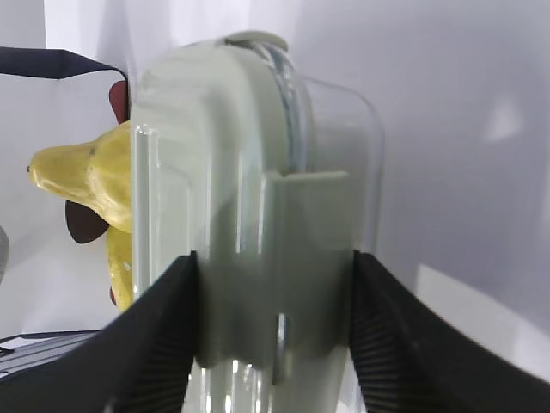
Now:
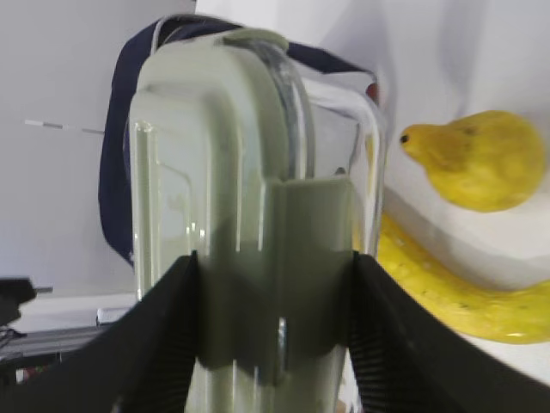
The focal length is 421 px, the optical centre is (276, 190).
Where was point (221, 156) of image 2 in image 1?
moved
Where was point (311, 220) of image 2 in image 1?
moved
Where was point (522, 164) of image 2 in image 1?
hidden
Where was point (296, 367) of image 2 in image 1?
moved
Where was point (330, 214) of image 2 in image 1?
moved
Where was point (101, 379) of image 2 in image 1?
on the gripper
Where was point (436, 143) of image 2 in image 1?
[53, 169]
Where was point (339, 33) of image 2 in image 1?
[102, 26]
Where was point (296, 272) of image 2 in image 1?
moved
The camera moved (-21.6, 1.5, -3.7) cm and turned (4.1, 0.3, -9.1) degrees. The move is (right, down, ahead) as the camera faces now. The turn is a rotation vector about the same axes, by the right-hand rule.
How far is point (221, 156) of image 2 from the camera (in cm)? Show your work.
Match in image 1: it moved, so can't triangulate
Depth: about 10.1 cm
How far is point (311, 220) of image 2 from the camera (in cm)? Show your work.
Match in image 1: it moved, so can't triangulate
Depth: about 9.7 cm
